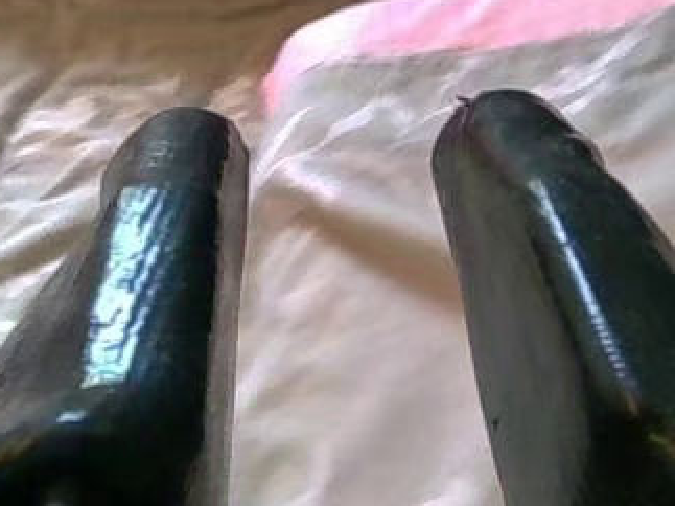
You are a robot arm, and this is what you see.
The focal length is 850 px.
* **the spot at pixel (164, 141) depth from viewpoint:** 0.08 m
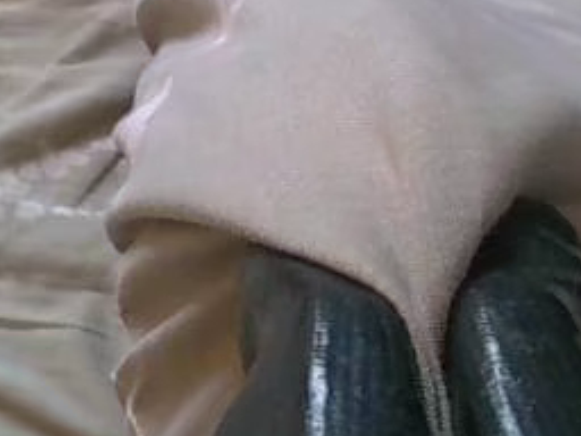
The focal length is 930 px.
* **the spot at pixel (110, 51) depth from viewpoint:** 0.48 m
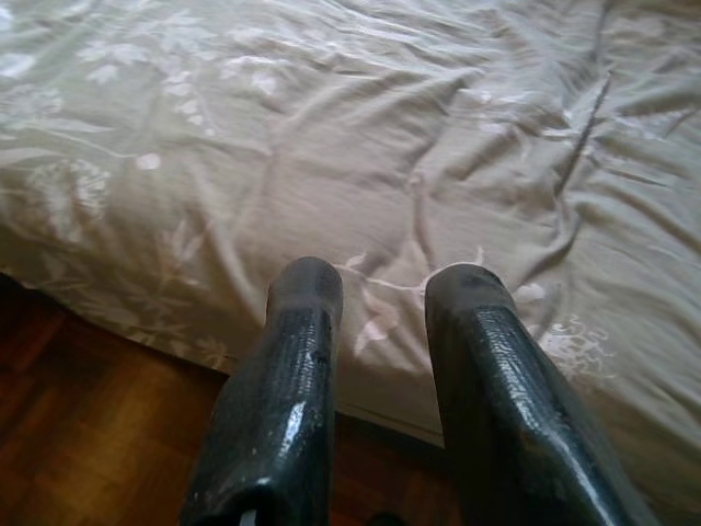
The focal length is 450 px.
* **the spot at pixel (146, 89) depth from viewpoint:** 0.46 m
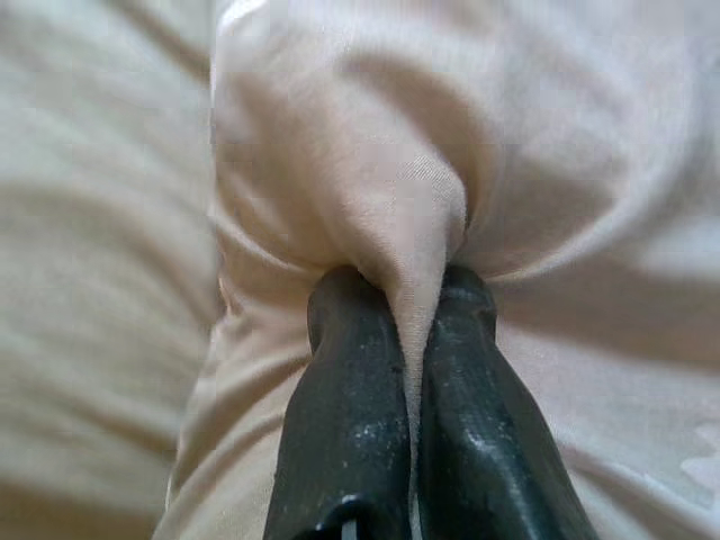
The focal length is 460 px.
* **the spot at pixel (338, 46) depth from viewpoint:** 0.08 m
